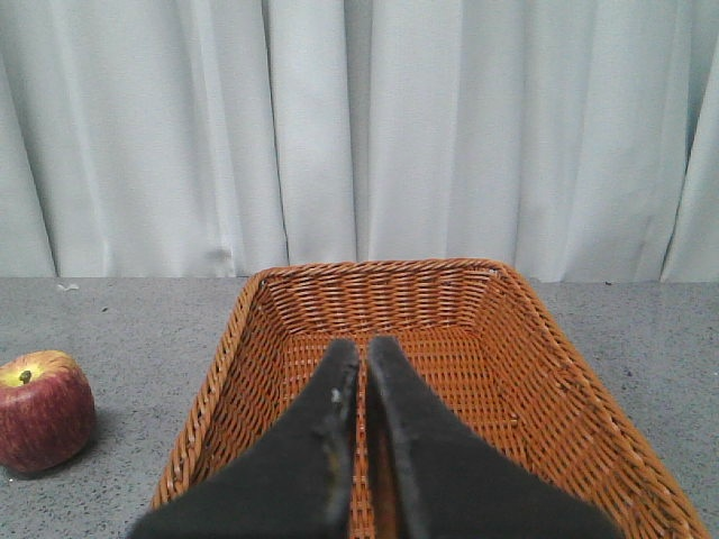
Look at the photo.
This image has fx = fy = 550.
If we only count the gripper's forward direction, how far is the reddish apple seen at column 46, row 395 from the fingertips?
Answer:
19.6 centimeters
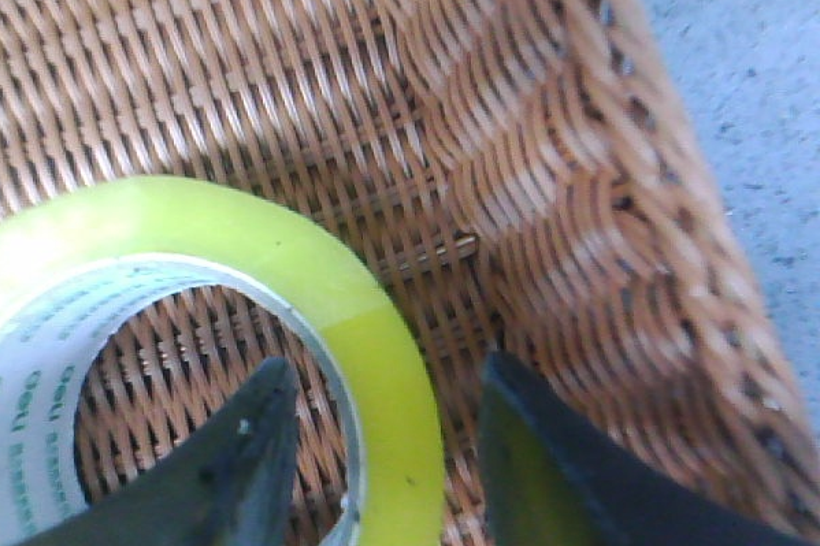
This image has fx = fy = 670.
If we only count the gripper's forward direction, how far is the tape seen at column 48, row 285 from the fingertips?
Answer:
1.8 centimeters
